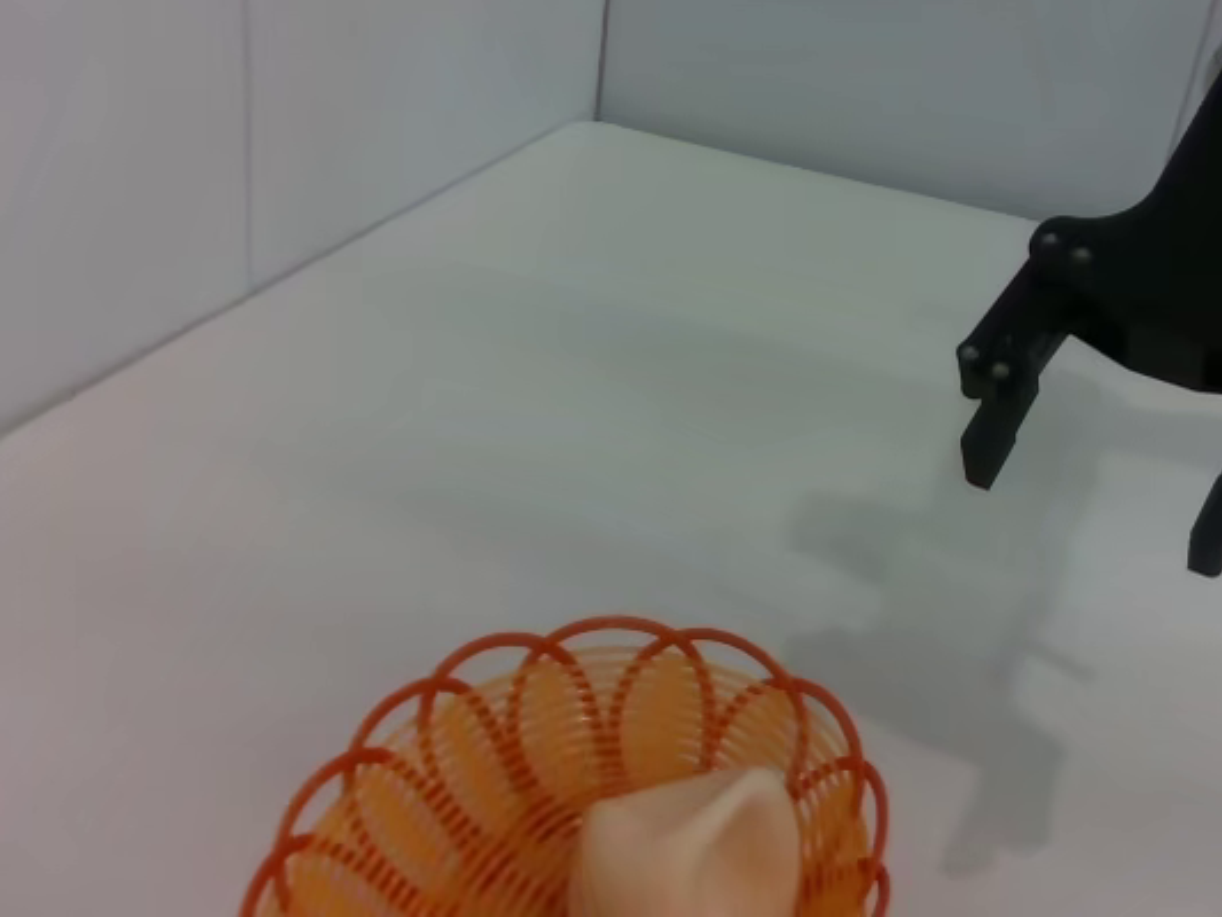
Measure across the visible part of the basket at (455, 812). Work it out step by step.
Physical size ≈ 14.2 cm
Edges: (324, 766), (872, 766)
Size in pixels = 872 - 324 = 548 px
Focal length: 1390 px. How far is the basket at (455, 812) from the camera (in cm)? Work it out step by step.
Depth = focal length · physical size / size in pixels = 1390 · 14.2 / 548 = 36.0 cm
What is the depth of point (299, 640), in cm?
45.5
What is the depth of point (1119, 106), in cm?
88.5
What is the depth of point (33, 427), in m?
0.544
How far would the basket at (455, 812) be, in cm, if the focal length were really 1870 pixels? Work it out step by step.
Depth = focal length · physical size / size in pixels = 1870 · 14.2 / 548 = 48.5 cm
